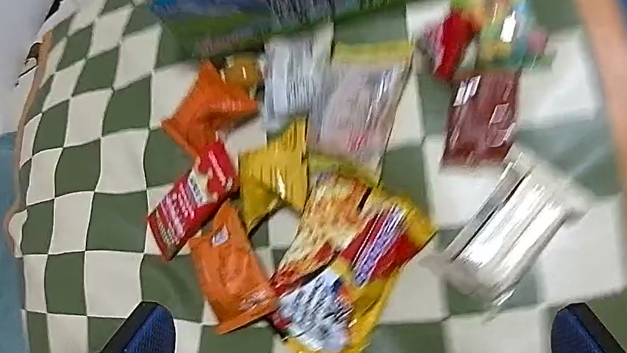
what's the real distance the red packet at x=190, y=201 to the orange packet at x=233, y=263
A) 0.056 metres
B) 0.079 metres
B) 0.079 metres
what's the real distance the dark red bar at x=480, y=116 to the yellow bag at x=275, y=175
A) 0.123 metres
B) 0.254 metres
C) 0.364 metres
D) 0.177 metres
D) 0.177 metres
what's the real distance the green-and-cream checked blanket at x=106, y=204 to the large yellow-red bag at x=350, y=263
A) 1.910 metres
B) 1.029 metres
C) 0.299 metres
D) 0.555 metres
C) 0.299 metres
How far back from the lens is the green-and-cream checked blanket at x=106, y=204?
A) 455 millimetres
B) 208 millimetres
A) 455 millimetres
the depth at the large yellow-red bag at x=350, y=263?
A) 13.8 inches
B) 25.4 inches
A) 13.8 inches
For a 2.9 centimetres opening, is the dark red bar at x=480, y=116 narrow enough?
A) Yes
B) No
B) No
